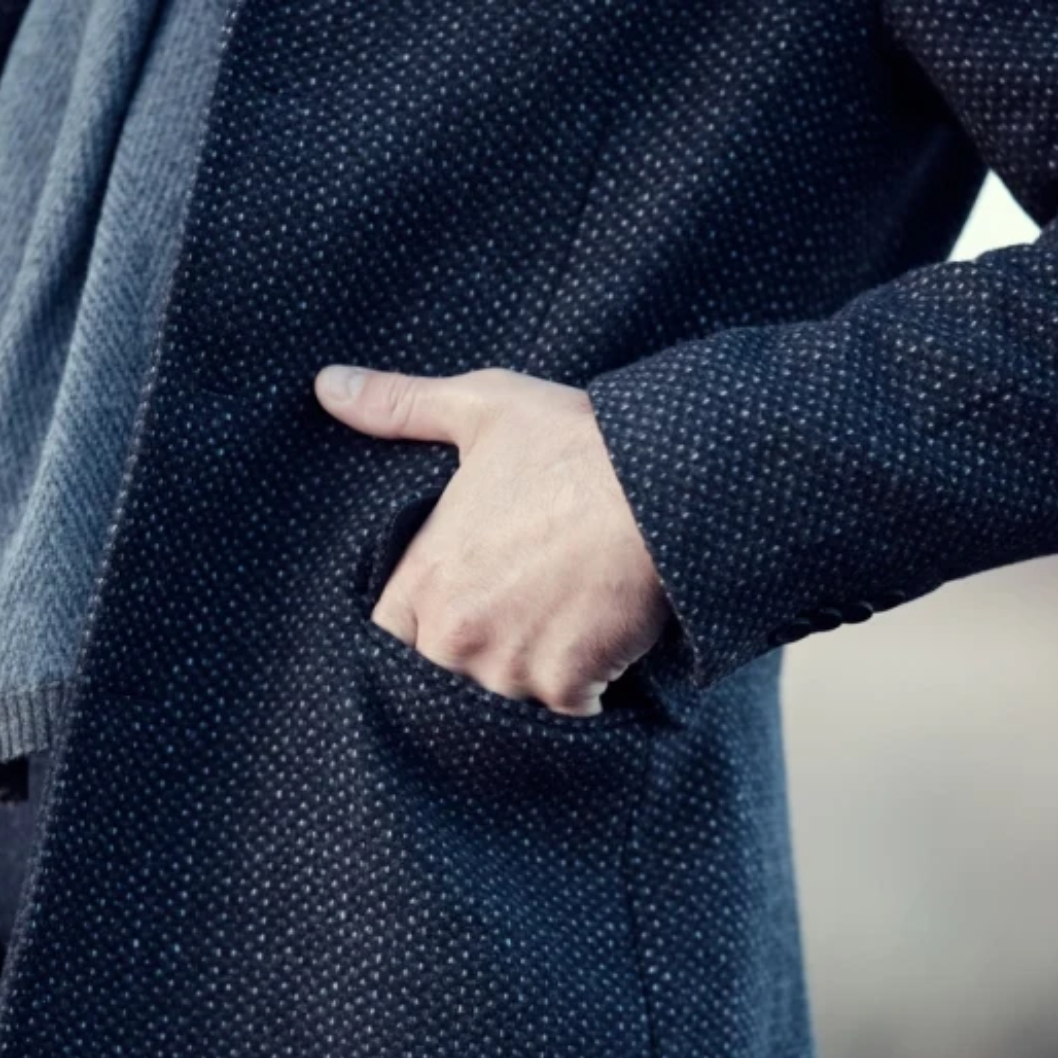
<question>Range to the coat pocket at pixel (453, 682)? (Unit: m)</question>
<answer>Estimated at 0.99 m.</answer>
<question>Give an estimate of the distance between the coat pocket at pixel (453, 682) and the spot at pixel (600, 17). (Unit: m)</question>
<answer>My estimate is 0.31 m.</answer>
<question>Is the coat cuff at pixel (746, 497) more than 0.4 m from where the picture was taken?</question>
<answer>Yes.</answer>
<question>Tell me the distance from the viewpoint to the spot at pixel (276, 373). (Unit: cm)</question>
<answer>Looks like 103 cm.</answer>
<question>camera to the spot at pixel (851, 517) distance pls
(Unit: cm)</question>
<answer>About 96 cm.</answer>
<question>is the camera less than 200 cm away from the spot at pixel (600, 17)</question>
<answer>Yes.</answer>
